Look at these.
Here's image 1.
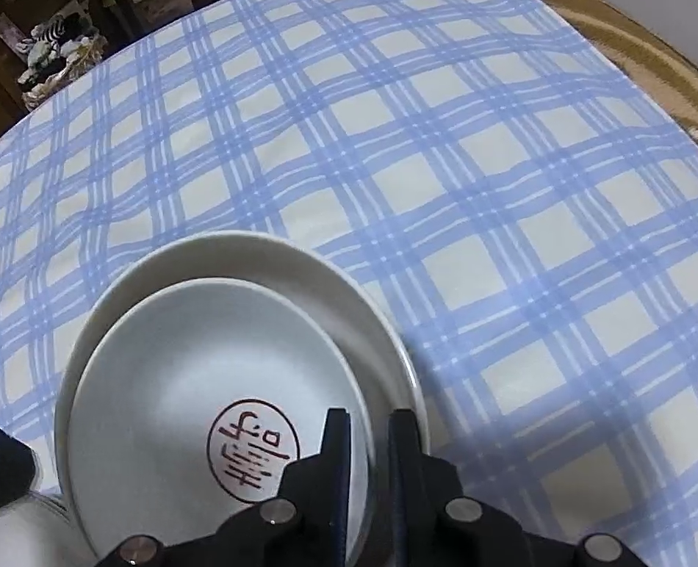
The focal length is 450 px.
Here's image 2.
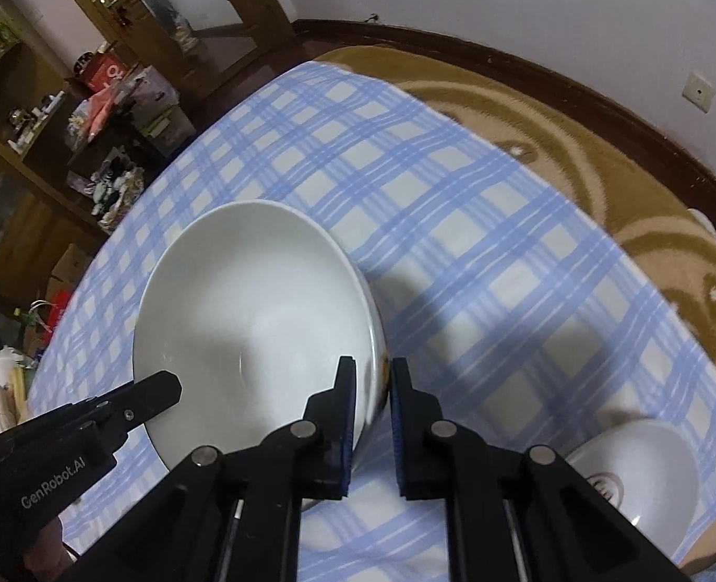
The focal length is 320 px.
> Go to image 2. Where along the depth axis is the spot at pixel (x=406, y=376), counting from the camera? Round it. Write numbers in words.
ten centimetres
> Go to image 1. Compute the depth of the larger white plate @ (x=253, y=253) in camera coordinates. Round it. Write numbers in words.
fifteen centimetres
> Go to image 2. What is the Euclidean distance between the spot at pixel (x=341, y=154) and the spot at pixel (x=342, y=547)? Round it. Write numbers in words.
thirty-one centimetres
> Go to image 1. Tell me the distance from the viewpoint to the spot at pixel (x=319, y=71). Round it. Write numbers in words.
twenty-eight centimetres
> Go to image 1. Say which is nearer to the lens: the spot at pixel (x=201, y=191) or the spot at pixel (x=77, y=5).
the spot at pixel (x=201, y=191)
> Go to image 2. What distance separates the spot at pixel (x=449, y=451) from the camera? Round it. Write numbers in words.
seven centimetres
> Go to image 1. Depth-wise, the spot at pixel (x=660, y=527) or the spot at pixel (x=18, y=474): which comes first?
the spot at pixel (x=18, y=474)
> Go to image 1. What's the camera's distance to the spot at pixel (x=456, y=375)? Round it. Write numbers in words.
seventeen centimetres
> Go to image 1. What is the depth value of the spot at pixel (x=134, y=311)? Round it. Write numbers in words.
fifteen centimetres
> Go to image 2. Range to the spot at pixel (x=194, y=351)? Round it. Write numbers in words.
seventeen centimetres
